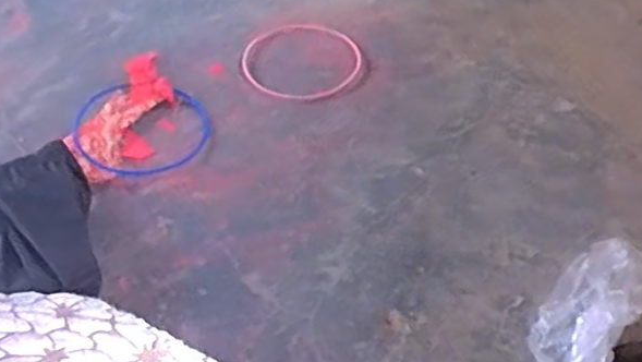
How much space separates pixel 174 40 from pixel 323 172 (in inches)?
20.08

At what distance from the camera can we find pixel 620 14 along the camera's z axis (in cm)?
158.7

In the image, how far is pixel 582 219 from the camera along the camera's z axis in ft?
3.781

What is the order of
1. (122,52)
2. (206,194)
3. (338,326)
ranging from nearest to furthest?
(338,326) < (206,194) < (122,52)

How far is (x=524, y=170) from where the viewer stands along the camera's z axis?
1.231 m

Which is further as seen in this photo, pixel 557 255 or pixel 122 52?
pixel 122 52

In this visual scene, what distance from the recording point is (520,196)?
3.915 feet

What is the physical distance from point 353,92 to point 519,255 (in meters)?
0.472

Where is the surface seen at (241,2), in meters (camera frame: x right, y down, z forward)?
(-0.182, -0.408, 1.554)

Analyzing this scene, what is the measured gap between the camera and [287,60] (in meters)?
1.419

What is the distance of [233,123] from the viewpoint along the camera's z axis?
1320 mm

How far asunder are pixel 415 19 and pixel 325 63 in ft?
1.004

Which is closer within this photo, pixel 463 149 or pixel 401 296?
pixel 401 296

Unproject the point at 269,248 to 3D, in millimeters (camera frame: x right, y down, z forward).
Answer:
(-84, 109, 1109)

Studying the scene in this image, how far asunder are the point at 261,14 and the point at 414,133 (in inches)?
18.97

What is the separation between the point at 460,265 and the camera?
1098 mm

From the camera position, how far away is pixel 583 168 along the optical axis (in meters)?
1.225

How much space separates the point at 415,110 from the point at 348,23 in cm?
33.1

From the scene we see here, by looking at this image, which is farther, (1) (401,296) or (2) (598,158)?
(2) (598,158)

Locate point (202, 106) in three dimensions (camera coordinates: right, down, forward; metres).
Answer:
(-0.236, -0.148, 1.347)

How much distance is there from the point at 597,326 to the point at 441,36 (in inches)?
31.08

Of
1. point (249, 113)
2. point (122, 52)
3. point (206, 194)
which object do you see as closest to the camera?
point (206, 194)

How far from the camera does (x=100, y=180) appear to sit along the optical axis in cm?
119.5
